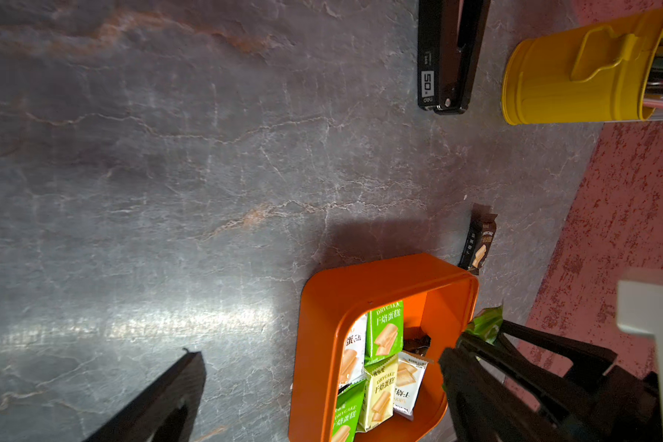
If a laser dot intended for the green packet at pixel 350,399 fell on the black packet at pixel 481,234, would the dot be off to the left or right of where it should be?

right

If the image were rotated a full 360 degrees, which side would the yellow pen bucket at pixel 577,73 be on, right or left?

right

If a gripper meant to grasp the rightmost of the black packet at pixel 481,234 or the green packet at pixel 350,399 in the image slipped onto the other one, which did it end up grasping?

the green packet

